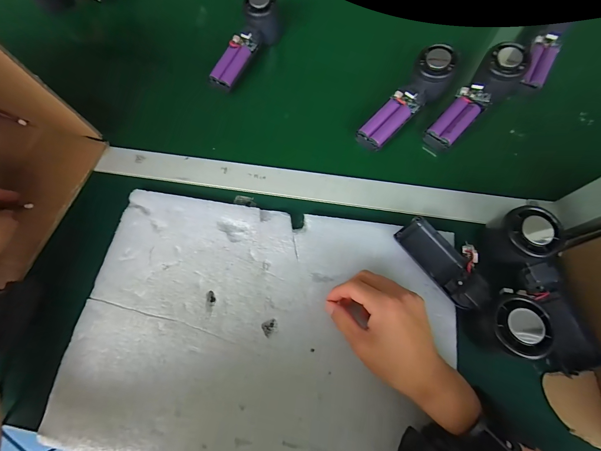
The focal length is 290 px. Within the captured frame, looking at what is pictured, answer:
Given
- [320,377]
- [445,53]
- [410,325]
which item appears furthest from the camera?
[445,53]

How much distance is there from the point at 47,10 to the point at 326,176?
598mm

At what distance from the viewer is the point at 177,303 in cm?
32.0

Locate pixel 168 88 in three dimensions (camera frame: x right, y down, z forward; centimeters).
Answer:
(-23.4, -24.3, 50.7)

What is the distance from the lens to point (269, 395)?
0.945ft

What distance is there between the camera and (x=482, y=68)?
1.253ft

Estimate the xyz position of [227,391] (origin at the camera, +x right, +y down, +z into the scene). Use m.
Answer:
(-0.074, 0.168, 0.289)

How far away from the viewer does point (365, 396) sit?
280mm

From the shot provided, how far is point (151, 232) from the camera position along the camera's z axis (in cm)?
34.9

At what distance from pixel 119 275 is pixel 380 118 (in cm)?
38.3

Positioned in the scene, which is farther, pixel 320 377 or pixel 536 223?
pixel 536 223

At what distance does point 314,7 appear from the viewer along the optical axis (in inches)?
17.61

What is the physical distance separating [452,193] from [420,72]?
0.169m

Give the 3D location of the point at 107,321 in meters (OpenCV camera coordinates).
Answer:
(-0.213, 0.107, 0.316)

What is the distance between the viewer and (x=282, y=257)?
0.336 metres

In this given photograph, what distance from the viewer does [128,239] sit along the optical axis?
348mm

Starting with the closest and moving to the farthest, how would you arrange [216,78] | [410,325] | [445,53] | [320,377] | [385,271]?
1. [410,325]
2. [320,377]
3. [385,271]
4. [445,53]
5. [216,78]

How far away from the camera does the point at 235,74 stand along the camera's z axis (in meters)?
0.431

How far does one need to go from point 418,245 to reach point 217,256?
0.765 feet

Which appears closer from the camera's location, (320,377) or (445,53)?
(320,377)

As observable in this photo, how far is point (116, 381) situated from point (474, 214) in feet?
1.452

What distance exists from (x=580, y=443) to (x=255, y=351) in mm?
322

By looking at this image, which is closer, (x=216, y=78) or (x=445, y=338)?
(x=445, y=338)
